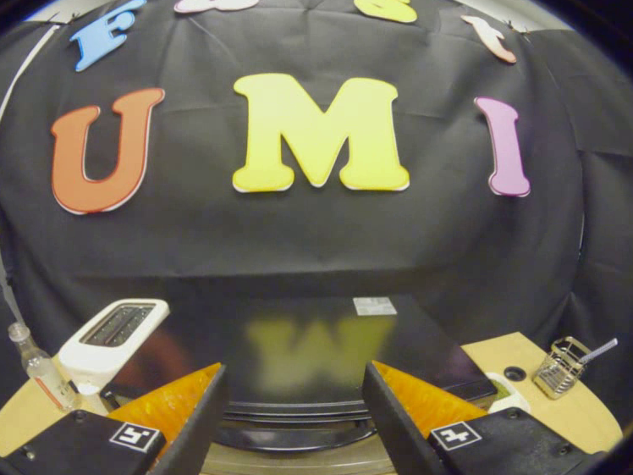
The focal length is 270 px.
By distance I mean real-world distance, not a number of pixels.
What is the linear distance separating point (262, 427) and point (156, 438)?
5.01 inches

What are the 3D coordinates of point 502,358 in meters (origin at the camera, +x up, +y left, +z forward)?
(-0.281, -0.410, 0.425)

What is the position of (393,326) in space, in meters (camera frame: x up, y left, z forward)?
(-0.112, -0.088, 0.282)

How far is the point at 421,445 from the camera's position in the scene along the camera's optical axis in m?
0.058

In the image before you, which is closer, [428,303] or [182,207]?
[182,207]

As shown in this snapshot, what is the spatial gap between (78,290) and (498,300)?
42.39 inches

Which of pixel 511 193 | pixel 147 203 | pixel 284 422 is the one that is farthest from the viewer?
pixel 511 193

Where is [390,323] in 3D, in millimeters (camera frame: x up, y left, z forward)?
(-110, -86, 289)

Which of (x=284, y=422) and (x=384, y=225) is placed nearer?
(x=284, y=422)

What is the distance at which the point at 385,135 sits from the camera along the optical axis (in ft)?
1.763

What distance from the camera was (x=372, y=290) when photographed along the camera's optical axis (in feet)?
1.823

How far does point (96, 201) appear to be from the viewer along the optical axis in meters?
0.445

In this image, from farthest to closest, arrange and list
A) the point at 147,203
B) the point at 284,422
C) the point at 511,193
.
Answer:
the point at 511,193
the point at 147,203
the point at 284,422

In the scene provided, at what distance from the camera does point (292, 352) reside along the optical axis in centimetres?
23.3

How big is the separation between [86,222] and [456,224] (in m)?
0.834

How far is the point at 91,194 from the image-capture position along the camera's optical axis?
1.442ft

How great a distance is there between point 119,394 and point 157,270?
0.396 metres

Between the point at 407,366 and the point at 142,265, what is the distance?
52.6cm

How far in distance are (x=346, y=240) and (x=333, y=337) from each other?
0.307 meters

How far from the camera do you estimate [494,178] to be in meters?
0.546

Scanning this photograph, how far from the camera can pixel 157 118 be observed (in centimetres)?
45.8

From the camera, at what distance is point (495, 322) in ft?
2.027
